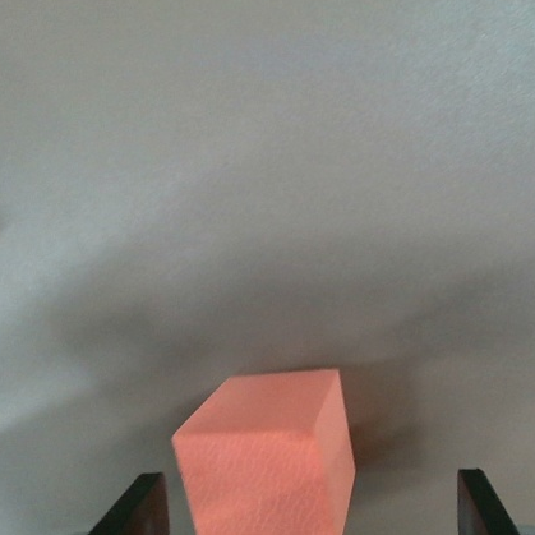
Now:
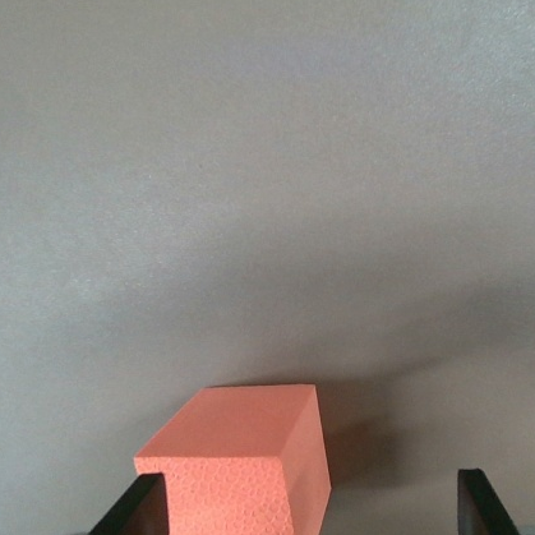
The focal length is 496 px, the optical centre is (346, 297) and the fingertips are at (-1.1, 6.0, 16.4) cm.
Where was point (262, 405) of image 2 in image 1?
[289, 389]
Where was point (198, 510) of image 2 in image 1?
[235, 485]
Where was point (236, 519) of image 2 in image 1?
[271, 493]
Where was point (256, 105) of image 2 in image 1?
[277, 104]
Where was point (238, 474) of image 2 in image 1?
[271, 450]
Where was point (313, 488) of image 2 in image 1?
[340, 465]
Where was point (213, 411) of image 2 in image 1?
[245, 395]
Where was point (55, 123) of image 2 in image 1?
[86, 126]
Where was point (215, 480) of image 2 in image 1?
[250, 456]
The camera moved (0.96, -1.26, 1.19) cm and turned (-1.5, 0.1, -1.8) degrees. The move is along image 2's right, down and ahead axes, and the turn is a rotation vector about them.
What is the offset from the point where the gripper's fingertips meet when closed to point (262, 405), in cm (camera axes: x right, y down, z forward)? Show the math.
In image 1: (289, 389)
Lens distortion: small
Corrected for the turn = (289, 389) rotated by (1.5, -0.1, 1.8) degrees = (286, 374)
Parallax in y = 374 − 405 = -31 px
Pixels from centre = 374 − 297 = 77 px
Depth = (focal length × move down − pixels from centre × move ahead) / parallax = (496 × (-1.26) − 77 × 1.19) / (-31) = (-624.96 − 91.63) / (-31) = -716.59 / (-31) = 23.1 cm
Right of the camera = (x − centre x) × depth / focal length = (262 − 346) × 23.1 / 496 = -3.9 cm
Down from the camera = (y − centre y) × depth / focal length = (405 − 297) × 23.1 / 496 = 5.0 cm
From the fingertips = (right, down, depth) − fingertips = (-3.9, 5.0, 23.1) − (-1.1, 6.0, 16.4) = (-2.8, -1.0, 6.7) cm
Between the fingers? no
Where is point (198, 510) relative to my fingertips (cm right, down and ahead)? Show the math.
In image 1: (235, 485)
Lens distortion: small
Corrected for the turn = (235, 485) rotated by (1.5, -0.1, 1.8) degrees = (230, 467)
Parallax in y = 467 − 510 = -43 px
Pixels from centre = 467 − 297 = 170 px
Depth = (focal length × move down − pixels from centre × move ahead) / parallax = (496 × (-1.26) − 170 × 1.19) / (-43) = (-624.96 − 202.3) / (-43) = -827.26 / (-43) = 19.2 cm
Right of the camera = (x − centre x) × depth / focal length = (198 − 346) × 19.2 / 496 = -5.7 cm
Down from the camera = (y − centre y) × depth / focal length = (510 − 297) × 19.2 / 496 = 8.2 cm
From the fingertips = (right, down, depth) − fingertips = (-5.7, 8.2, 19.2) − (-1.1, 6.0, 16.4) = (-4.6, 2.2, 2.8) cm
Between the fingers? no
